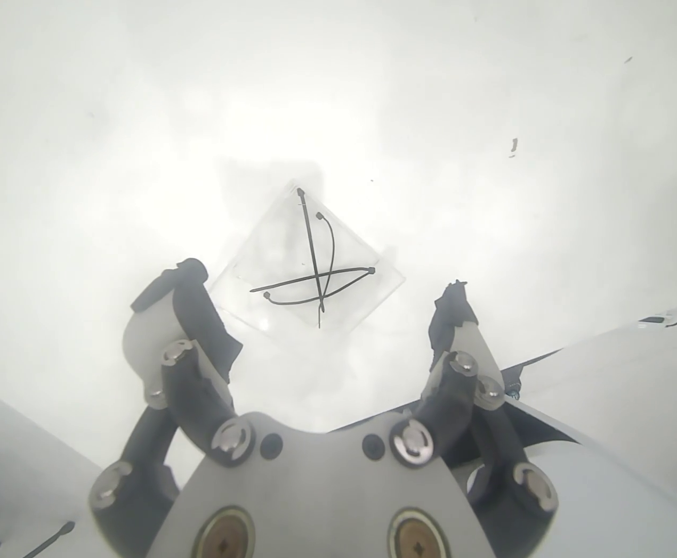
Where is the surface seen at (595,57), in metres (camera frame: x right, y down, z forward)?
(0.159, -0.138, 0.156)

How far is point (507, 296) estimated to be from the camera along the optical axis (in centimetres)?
22.3

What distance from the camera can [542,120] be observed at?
16.7 centimetres

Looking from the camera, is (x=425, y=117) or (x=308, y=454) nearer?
(x=308, y=454)

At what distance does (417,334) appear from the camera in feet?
0.76

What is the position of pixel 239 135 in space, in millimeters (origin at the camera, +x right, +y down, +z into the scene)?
(-65, -93, 151)

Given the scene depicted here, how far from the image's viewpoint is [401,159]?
0.17 m

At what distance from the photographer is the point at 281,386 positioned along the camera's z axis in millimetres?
238

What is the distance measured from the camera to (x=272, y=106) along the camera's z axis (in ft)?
0.48

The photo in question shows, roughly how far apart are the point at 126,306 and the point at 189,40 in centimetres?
19.2

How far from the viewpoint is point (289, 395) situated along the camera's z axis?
0.24m

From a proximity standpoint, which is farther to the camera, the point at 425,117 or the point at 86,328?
the point at 86,328

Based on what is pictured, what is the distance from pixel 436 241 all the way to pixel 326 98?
0.422 feet

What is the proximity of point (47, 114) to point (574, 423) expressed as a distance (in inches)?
86.79

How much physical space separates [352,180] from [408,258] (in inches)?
3.03

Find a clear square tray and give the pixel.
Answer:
[259,248]

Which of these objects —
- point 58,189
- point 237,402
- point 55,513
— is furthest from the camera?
point 55,513

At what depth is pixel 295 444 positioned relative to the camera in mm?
57
